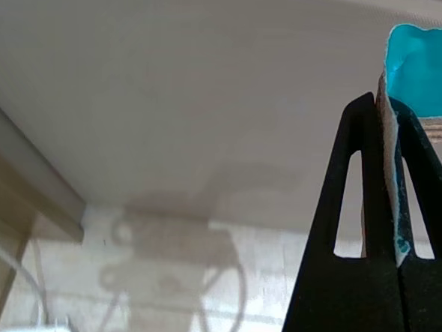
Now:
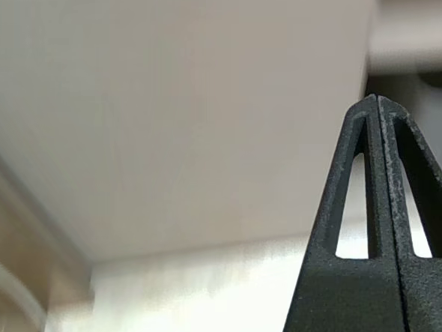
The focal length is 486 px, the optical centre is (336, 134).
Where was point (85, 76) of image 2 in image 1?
[125, 56]
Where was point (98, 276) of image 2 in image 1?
[91, 217]
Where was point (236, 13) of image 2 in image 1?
[359, 49]
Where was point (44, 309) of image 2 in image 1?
[25, 239]
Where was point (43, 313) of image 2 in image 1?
[23, 245]
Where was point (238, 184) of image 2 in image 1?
[274, 186]
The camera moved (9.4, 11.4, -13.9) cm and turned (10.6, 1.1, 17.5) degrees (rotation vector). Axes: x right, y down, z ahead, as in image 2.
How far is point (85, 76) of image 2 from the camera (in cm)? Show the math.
In image 1: (125, 56)
Lens distortion: small
Without the rotation = (125, 56) rotated by (-10.6, -1.1, -17.5) degrees = (114, 214)
Parallax in y = 214 − 76 = 138 px
Pixels from centre = 214 − 134 = 80 px
Depth = (focal length × move down − pixels from centre × move ahead) ÷ parallax = (486 × 11.4 − 80 × (-13.9)) ÷ 138 = (5540.4 − (-1112)) ÷ 138 = 6652.4 ÷ 138 = 48.2 cm
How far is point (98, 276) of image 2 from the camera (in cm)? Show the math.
In image 1: (91, 217)
Lens distortion: small
Without the rotation = (91, 217) rotated by (-10.6, -1.1, -17.5) degrees = (116, 392)
Parallax in y = 392 − 276 = 116 px
Pixels from centre = 392 − 134 = 258 px
Depth = (focal length × move down − pixels from centre × move ahead) ÷ parallax = (486 × 11.4 − 258 × (-13.9)) ÷ 116 = (5540.4 − (-3586.2)) ÷ 116 = 9126.6 ÷ 116 = 78.7 cm
